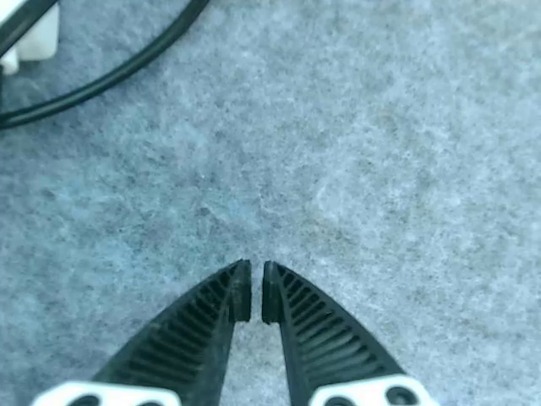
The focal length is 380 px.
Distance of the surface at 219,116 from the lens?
13.2 cm

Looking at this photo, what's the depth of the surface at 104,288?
12.7 cm

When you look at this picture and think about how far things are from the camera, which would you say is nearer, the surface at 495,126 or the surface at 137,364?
The surface at 137,364

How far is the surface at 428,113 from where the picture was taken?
13.9 cm

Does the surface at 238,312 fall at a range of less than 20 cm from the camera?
Yes

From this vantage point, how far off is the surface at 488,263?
14.2 cm

